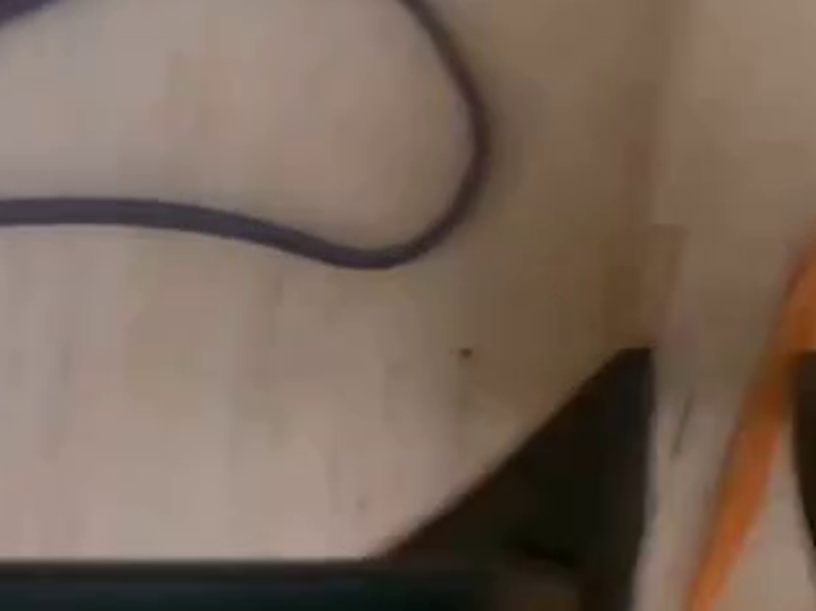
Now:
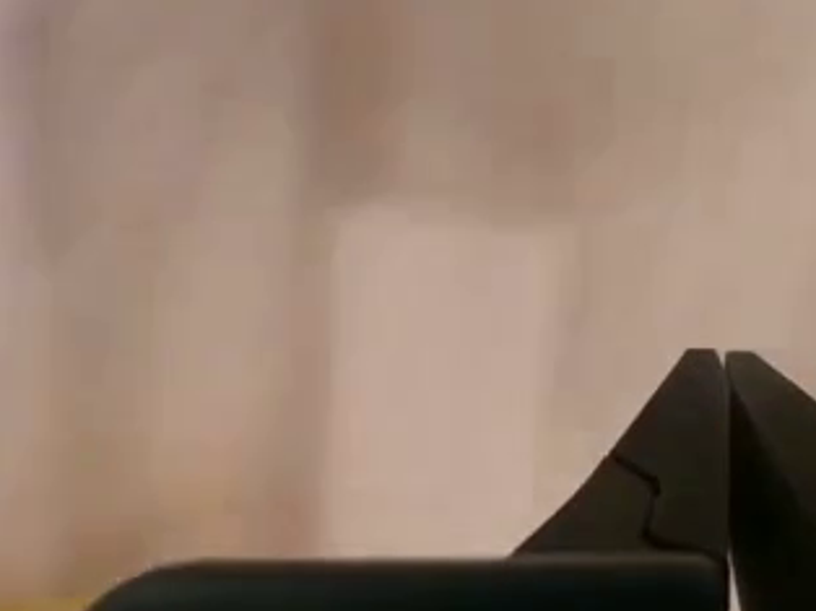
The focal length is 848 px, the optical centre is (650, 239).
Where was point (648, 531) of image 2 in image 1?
on the gripper
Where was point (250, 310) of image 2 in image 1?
out of view
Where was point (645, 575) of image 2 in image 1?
on the gripper
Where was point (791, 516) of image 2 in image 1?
on the gripper
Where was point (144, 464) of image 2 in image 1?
out of view
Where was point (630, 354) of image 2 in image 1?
out of view
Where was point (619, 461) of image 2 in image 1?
on the gripper
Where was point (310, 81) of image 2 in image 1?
out of view
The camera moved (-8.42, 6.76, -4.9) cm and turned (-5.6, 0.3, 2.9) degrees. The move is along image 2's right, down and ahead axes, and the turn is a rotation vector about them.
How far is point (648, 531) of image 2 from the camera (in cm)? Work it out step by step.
Same point in image 1: it moves with the camera, so can't triangulate
Depth by eye ~ 6.2 cm
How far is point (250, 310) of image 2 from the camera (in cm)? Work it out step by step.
Same point in image 1: out of view, so can't triangulate
Depth by eye ~ 15.4 cm
